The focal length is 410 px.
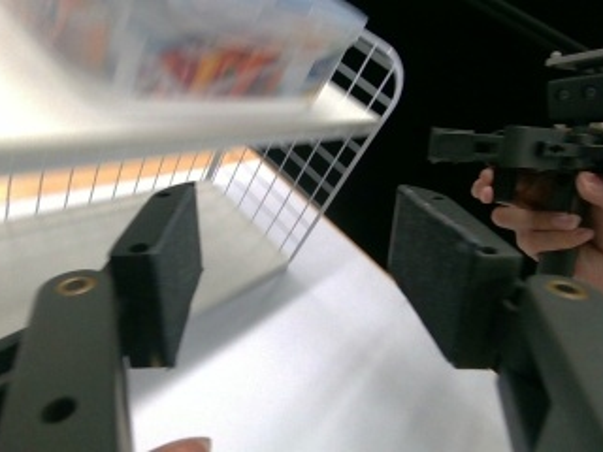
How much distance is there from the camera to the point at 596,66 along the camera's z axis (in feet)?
1.067

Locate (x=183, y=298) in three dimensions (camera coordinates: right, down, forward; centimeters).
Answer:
(-2.8, 1.7, 9.5)

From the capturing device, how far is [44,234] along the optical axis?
1.088ft

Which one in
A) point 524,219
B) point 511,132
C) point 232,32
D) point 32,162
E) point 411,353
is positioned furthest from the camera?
point 411,353

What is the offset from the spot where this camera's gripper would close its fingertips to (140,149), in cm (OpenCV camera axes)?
(-6.9, -3.0, 7.1)

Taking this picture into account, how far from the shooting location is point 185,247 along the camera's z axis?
0.317 feet

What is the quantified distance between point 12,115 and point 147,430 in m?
0.227

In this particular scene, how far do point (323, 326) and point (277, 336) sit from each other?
6.2cm

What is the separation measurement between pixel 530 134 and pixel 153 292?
0.764 feet

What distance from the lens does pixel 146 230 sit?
0.274ft

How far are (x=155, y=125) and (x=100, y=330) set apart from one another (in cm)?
14.1

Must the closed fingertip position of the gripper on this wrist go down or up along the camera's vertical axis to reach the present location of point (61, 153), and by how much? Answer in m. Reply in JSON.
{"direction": "up", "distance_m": 0.023}

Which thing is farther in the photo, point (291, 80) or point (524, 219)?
point (524, 219)

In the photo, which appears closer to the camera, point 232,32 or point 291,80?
point 232,32

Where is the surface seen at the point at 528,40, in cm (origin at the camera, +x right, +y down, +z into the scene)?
(55.1, -45.3, 103.6)

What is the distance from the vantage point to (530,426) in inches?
2.75

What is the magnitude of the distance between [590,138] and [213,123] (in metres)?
0.218

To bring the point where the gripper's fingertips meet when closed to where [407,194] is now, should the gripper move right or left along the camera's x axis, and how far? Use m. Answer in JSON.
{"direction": "right", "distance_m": 0.031}

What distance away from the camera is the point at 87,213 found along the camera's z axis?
1.222 feet

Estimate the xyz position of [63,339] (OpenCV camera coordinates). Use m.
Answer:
(-0.036, 0.017, 0.059)

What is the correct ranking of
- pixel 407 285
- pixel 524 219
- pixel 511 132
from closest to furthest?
pixel 407 285, pixel 511 132, pixel 524 219

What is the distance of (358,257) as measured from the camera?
0.585 m

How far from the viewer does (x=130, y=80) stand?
0.171 metres

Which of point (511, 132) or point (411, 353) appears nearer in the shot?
point (511, 132)

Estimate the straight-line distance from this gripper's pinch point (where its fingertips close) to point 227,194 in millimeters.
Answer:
415

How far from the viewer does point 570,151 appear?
0.247 metres
